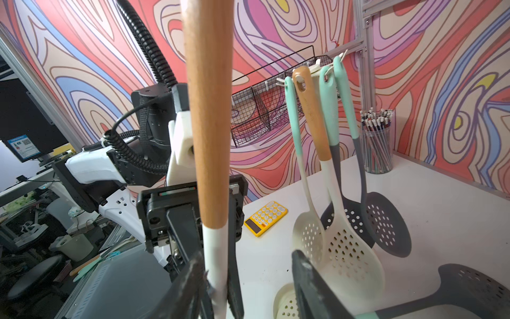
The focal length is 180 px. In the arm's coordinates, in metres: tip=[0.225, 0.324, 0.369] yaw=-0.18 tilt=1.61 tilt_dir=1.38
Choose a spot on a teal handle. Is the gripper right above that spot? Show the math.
Teal handle: pixel (326, 87)
Spot straight below the gripper: below the image
Error right in the image: about 0.115 m
Error up in the image: about 0.171 m
Image right, in the arm's axes = (cos(yaw), sin(yaw)) = (cos(-0.18), sin(-0.18)) = (0.984, -0.179)
Image up, in the arm's axes = (-sin(yaw), cos(yaw)) = (0.179, 0.984)
Move = error right * image right + error up * image up = 0.115 * (0.984, -0.179) + 0.171 * (0.179, 0.984) = (0.144, 0.148) m
New position = tip + move = (0.225, 0.324) + (0.144, 0.148) = (0.369, 0.472) m
Distance to move = sqrt(0.144^2 + 0.148^2) = 0.206 m
Lined up (within 0.02 m)? 0.206 >= 0.02, so no
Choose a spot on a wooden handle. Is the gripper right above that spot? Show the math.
Wooden handle: pixel (312, 111)
Spot straight below the gripper: below the image
Error right in the image: about 0.094 m
Error up in the image: about 0.175 m
Image right, in the arm's axes = (cos(yaw), sin(yaw)) = (cos(-0.18), sin(-0.18)) = (0.984, -0.179)
Image up, in the arm's axes = (-sin(yaw), cos(yaw)) = (0.179, 0.984)
Move = error right * image right + error up * image up = 0.094 * (0.984, -0.179) + 0.175 * (0.179, 0.984) = (0.124, 0.155) m
New position = tip + move = (0.225, 0.324) + (0.124, 0.155) = (0.349, 0.479) m
Distance to move = sqrt(0.124^2 + 0.155^2) = 0.198 m
Lined up (within 0.02 m)? 0.198 >= 0.02, so no
